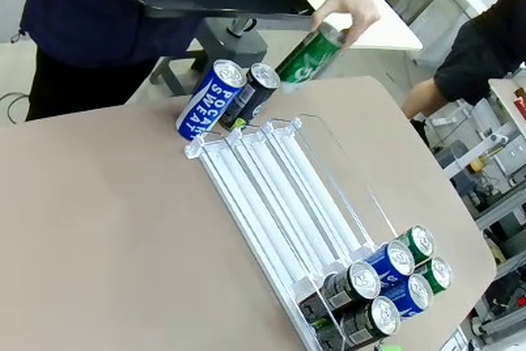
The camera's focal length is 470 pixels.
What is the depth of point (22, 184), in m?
0.56
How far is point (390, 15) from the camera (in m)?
1.50
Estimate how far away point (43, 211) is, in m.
0.56
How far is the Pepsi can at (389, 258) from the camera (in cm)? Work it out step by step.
Physical span ≈ 5.3 cm
Edge pixels: (383, 246), (402, 281)
Apparent span = √((402 − 383)² + (281 − 246)²) = 40 px
Depth = focal length × physical span ÷ apparent span = 470 × 5.3 ÷ 40 = 62.3 cm
